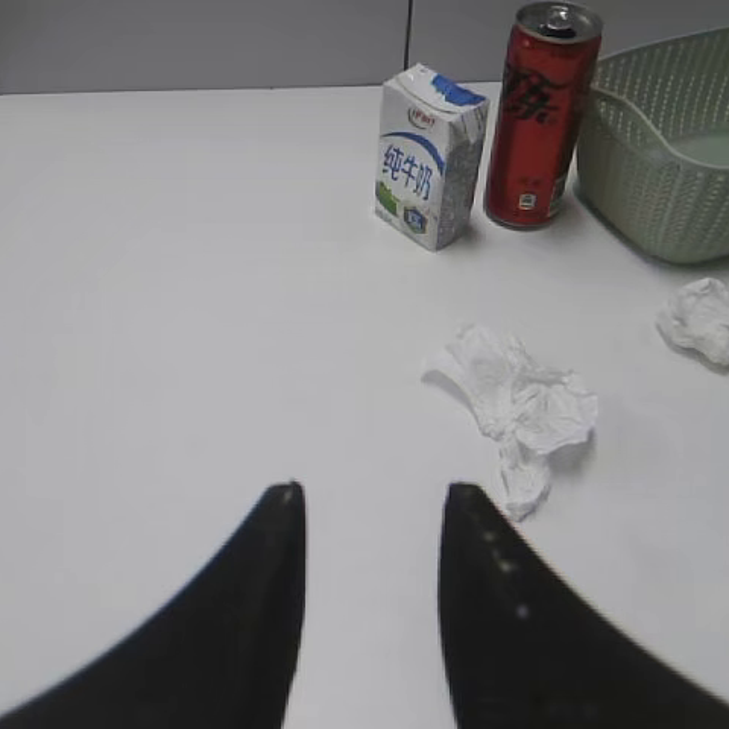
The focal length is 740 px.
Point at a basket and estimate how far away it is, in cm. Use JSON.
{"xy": [711, 137], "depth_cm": 62.0}
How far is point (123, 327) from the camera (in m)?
0.487
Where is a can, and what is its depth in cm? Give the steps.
Position in the image: (556, 37)
Opposite edges: (498, 105), (579, 124)
Span in the image = √((579 − 498)² + (124 − 105)²) = 83 px
Actual span ≈ 5.5 cm
Distance = focal length × actual span / span in the image = 740 × 5.5 / 83 = 49.0 cm
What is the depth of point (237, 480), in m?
0.409
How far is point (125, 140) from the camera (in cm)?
63.4
